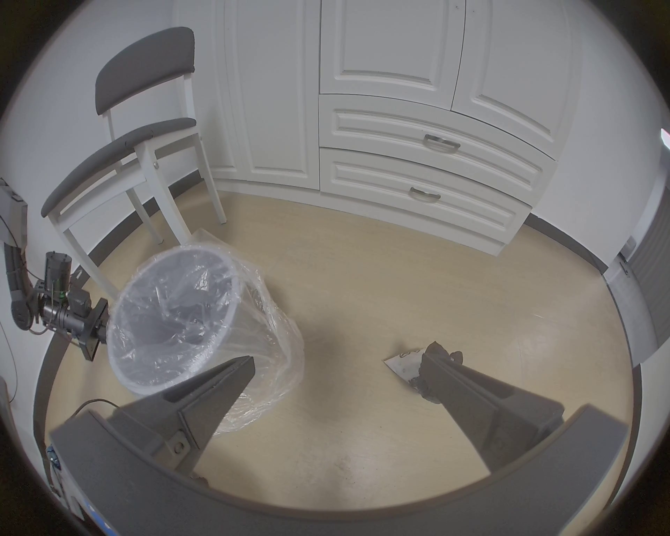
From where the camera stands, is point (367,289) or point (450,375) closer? That would be point (450,375).
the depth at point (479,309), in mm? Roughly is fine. Maybe 453 mm.
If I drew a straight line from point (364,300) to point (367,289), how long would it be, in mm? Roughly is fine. Roughly 35 mm.
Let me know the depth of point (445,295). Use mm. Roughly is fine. Roughly 488 mm.
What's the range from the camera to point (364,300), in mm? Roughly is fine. I'd estimate 476 mm.
